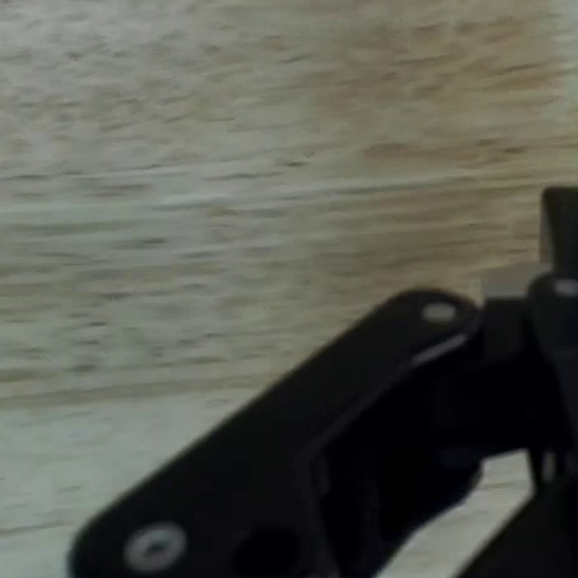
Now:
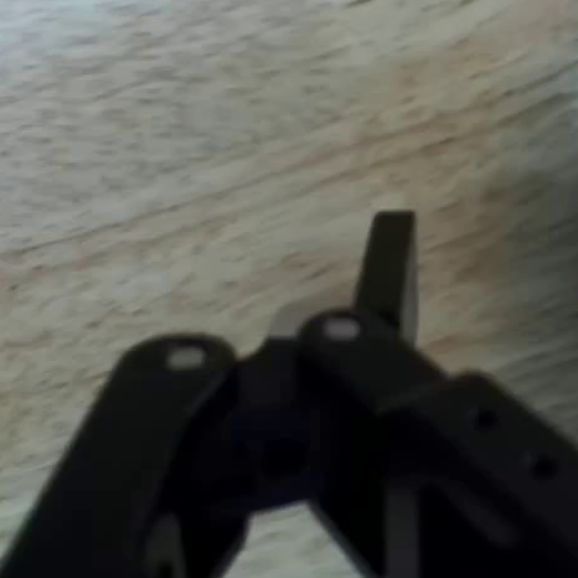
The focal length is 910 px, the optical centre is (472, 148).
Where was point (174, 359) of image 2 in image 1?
on the gripper
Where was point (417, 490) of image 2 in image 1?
on the gripper
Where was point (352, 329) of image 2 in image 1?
on the gripper
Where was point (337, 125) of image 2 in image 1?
out of view
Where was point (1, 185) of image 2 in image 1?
out of view
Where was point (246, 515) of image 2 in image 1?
on the gripper
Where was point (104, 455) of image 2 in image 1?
on the gripper
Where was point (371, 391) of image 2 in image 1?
on the gripper
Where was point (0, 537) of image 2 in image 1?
out of view
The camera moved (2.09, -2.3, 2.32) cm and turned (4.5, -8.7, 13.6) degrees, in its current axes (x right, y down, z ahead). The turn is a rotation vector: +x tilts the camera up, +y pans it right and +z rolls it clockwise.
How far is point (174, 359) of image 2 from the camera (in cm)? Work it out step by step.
Match in image 1: it moves with the camera, so can't triangulate
Depth by eye ≈ 10.8 cm
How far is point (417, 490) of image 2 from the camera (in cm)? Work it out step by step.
Match in image 1: it moves with the camera, so can't triangulate
Depth by eye ≈ 9.5 cm
